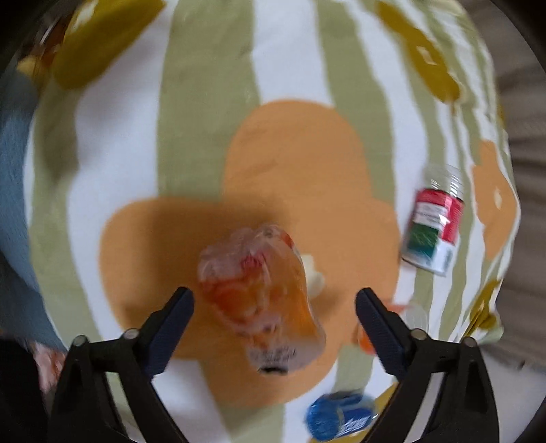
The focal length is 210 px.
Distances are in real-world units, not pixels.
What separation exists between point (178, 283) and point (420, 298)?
28.8cm

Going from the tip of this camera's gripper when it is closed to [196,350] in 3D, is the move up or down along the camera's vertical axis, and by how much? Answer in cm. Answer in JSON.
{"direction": "down", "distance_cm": 5.7}

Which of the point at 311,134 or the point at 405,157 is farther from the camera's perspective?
the point at 405,157

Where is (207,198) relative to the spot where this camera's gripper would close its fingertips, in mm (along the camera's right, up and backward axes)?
(-42, 57, -5)

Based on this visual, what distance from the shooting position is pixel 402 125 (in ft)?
0.60

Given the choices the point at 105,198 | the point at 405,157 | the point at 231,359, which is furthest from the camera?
the point at 405,157

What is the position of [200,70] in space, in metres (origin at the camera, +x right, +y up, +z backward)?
(-0.052, 0.121, -0.119)

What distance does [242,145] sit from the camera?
0.14 m

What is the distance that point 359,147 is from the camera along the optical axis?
0.17 metres

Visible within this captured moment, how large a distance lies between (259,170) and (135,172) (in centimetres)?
8.6

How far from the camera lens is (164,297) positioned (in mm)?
129

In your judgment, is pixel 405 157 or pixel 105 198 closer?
pixel 105 198

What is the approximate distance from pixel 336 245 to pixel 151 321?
143 millimetres

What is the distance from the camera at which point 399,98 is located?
18.4 cm

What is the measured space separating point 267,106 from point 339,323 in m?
0.19

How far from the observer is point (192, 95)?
122mm

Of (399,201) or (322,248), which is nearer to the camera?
(322,248)

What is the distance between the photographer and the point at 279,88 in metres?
0.14

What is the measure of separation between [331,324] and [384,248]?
0.09m

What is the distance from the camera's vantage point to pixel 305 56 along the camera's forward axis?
14.1 cm

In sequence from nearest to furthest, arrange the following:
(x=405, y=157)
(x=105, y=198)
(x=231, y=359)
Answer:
(x=105, y=198), (x=231, y=359), (x=405, y=157)

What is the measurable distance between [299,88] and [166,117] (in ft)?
0.35

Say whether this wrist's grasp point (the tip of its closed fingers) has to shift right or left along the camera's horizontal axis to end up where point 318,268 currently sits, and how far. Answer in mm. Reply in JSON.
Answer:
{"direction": "right", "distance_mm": 37}

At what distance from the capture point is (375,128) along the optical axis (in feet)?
0.56

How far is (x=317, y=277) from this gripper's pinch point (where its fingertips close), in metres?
0.05

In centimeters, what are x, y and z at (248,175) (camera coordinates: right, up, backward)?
(-1.5, 3.7, -14.0)

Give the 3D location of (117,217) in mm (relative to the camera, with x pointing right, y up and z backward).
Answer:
(-102, 8, -115)
